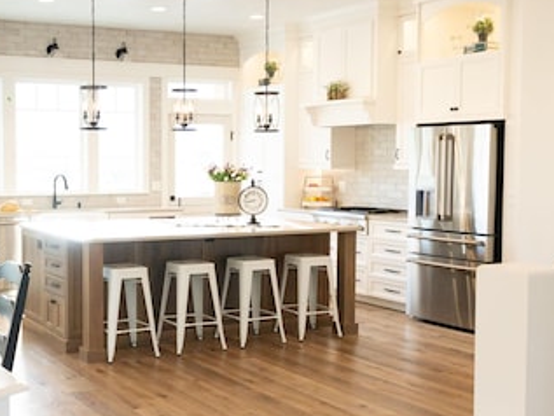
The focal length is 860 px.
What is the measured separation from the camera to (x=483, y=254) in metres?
6.98

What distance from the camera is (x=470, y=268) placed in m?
7.07

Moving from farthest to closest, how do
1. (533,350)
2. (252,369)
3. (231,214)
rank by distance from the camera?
1. (231,214)
2. (252,369)
3. (533,350)

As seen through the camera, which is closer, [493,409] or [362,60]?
[493,409]

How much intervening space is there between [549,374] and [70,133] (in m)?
8.01

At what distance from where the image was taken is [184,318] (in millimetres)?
6140

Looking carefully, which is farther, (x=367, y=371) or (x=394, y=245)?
(x=394, y=245)

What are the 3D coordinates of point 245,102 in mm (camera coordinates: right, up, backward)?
(-381, 1272, -10348)

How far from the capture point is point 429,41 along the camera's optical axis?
7.73m

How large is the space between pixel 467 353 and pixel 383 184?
2923mm

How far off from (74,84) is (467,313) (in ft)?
16.2

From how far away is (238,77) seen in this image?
34.1 ft

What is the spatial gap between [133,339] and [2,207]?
3140mm

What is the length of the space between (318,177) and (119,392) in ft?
16.3

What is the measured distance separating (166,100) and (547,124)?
5.58m

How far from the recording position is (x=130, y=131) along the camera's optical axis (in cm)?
985

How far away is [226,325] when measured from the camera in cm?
683

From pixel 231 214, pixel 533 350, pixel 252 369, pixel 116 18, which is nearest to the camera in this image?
pixel 533 350

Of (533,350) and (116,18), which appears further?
(116,18)

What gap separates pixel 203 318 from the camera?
6760mm

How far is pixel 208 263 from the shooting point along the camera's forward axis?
21.1 feet

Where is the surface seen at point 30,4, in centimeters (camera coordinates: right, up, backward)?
(-233, 193, -796)

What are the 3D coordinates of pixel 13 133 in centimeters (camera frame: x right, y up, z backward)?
(-282, 79, -899)
